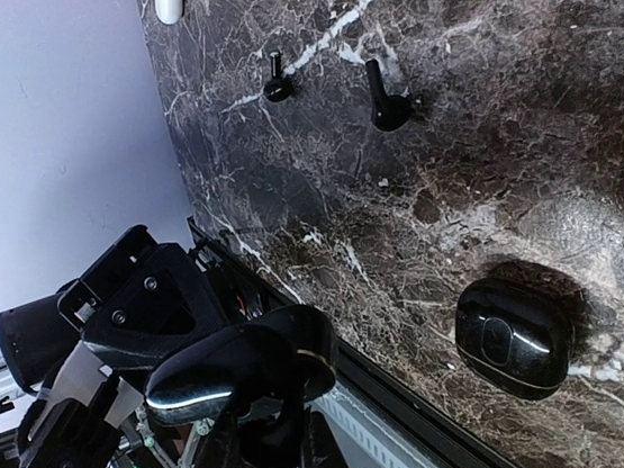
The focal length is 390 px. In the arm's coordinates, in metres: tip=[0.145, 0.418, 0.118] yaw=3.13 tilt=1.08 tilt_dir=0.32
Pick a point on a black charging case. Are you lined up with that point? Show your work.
Black charging case: at (515, 334)
Going straight down, the gripper lands at: (485, 291)
Error right in the picture: about 0.019 m
Error up in the picture: about -0.002 m
Picture right, in the arm's axes = (cos(yaw), sin(yaw)) = (cos(3.13), sin(3.13)) = (-1.000, 0.012)
Picture up, in the arm's axes = (-sin(yaw), cos(yaw)) = (-0.012, -1.000)
Move = error right * picture right + error up * picture up = 0.019 * (-1.000, 0.012) + (-0.002) * (-0.012, -1.000) = (-0.019, 0.002) m
Target = tip + move = (0.145, 0.418) + (-0.019, 0.002) = (0.126, 0.420) m
Distance to move = sqrt((-0.019)^2 + 0.002^2) = 0.019 m
Lined up (within 0.02 m)? 0.019 < 0.02, so yes
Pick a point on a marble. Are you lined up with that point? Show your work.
Marble: at (507, 179)
Going straight down, the gripper lands at: (485, 291)
Error right in the picture: about -0.017 m (measured parallel to the ground, though from here the point appears right of the landing spot)
Error up in the picture: about 0.035 m
Picture right, in the arm's axes = (cos(yaw), sin(yaw)) = (cos(3.13), sin(3.13)) = (-1.000, 0.012)
Picture up, in the arm's axes = (-sin(yaw), cos(yaw)) = (-0.012, -1.000)
Move = error right * picture right + error up * picture up = -0.017 * (-1.000, 0.012) + 0.035 * (-0.012, -1.000) = (0.017, -0.035) m
Target = tip + move = (0.145, 0.418) + (0.017, -0.035) = (0.162, 0.383) m
Distance to move = sqrt(0.017^2 + (-0.035)^2) = 0.039 m
Lined up (within 0.02 m)? 0.039 >= 0.02, so no
